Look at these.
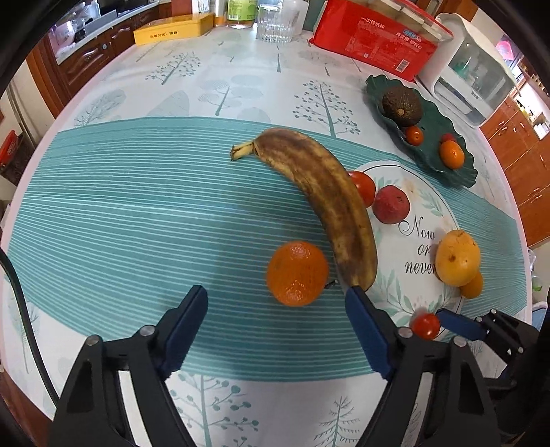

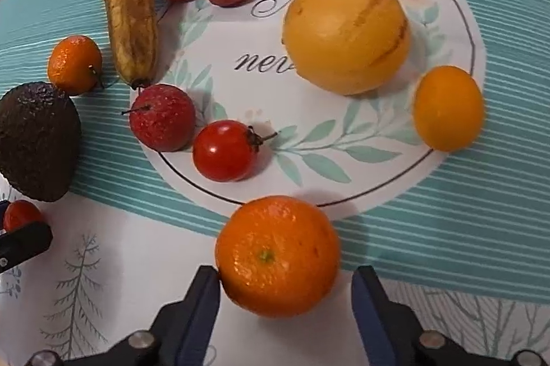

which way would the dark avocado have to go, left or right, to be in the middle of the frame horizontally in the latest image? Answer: right
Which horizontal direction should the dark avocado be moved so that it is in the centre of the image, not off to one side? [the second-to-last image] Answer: left
